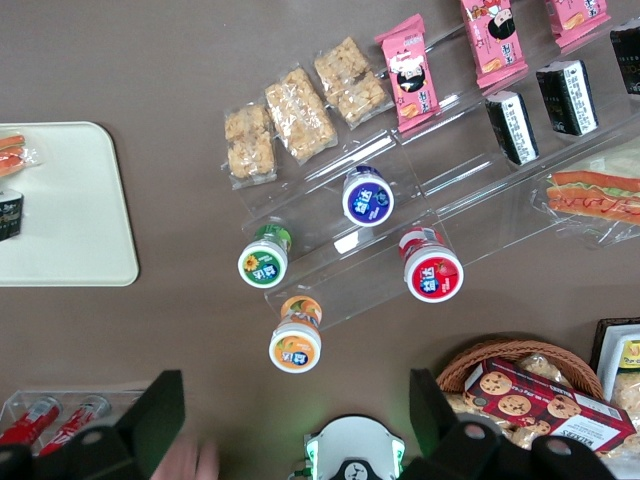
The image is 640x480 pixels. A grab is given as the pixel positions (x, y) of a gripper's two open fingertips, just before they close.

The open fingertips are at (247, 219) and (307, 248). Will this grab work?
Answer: No

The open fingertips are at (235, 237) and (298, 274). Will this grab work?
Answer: Yes

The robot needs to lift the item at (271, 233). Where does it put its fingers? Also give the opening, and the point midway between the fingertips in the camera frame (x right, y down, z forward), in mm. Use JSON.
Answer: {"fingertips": [[238, 243], [295, 270]], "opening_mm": 76, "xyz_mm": [-70, 20, 471]}

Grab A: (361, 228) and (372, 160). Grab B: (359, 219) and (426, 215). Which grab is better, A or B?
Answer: A

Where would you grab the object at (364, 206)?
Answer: [[335, 203], [398, 187]]

